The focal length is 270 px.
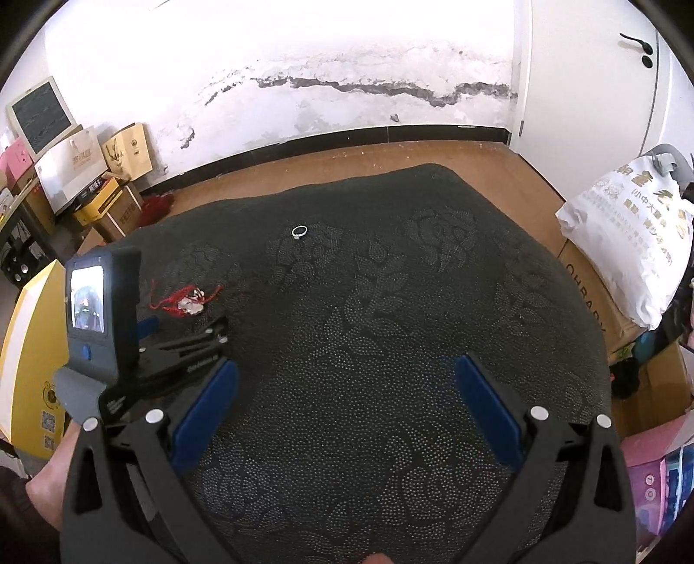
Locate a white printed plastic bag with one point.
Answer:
(629,226)

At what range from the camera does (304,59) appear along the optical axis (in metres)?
0.979

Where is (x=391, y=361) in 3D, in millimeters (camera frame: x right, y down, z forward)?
(36, 63, 211)

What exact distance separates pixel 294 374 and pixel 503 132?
1.841 meters

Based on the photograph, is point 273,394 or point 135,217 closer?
point 273,394

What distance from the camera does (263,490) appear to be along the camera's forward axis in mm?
153

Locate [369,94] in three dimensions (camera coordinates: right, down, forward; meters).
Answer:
(0.114, -1.023, 1.167)

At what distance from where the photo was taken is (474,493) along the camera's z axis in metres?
0.134

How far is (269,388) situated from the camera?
207mm

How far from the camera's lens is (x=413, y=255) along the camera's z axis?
276 mm

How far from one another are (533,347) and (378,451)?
6.43 inches

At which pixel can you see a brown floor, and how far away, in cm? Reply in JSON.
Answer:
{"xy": [434, 152], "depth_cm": 129.4}

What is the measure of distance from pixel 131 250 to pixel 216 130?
1.517 m

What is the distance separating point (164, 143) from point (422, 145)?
1.580 meters

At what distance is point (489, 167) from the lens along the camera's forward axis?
1180mm

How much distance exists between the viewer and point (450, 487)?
0.141 m

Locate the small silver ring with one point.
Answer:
(299, 231)

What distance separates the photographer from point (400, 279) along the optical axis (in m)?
0.259

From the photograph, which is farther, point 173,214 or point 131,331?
point 173,214
